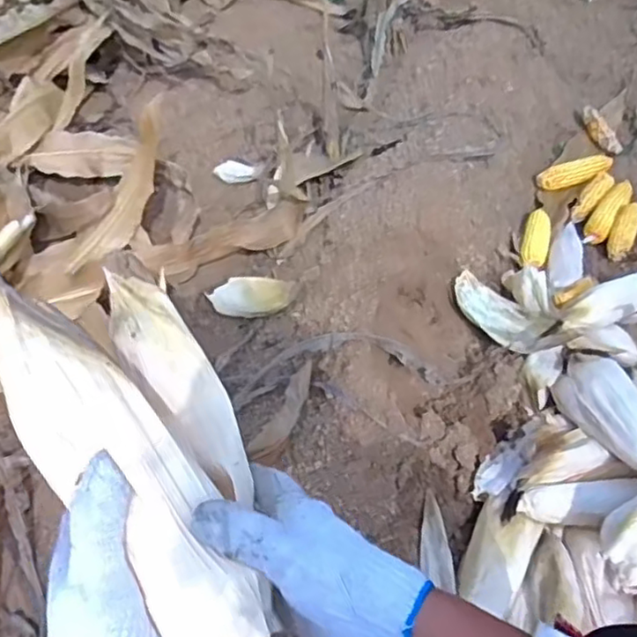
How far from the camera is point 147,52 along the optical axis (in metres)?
1.484

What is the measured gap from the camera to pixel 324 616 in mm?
322

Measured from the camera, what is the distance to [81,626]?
11.92 inches

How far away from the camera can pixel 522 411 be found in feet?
3.153

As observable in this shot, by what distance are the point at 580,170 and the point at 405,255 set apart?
539mm

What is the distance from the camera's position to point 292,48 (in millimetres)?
1771

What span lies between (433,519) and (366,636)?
55.7cm

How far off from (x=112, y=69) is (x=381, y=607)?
1.585 m

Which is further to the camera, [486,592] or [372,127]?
[372,127]

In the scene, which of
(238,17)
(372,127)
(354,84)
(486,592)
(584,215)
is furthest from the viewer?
(238,17)

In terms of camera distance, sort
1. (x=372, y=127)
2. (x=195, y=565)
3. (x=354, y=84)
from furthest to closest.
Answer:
(x=354, y=84) → (x=372, y=127) → (x=195, y=565)

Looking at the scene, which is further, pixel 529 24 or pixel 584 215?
pixel 529 24

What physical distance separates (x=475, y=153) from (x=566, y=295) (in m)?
0.333

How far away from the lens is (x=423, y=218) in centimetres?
113.6

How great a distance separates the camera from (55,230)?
1164 millimetres

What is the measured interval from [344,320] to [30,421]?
0.673m

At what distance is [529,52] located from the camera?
5.394ft

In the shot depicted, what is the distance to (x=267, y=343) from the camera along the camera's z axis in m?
1.045

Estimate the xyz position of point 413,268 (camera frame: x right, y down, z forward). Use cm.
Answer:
(15.6, -7.7, 108.9)

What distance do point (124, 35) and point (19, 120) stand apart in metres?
0.396

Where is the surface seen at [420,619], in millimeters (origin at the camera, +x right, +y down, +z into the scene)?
(52, 155, 321)

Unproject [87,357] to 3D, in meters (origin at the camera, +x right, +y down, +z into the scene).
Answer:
(-0.125, 0.022, 0.355)

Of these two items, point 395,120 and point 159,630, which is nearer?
point 159,630
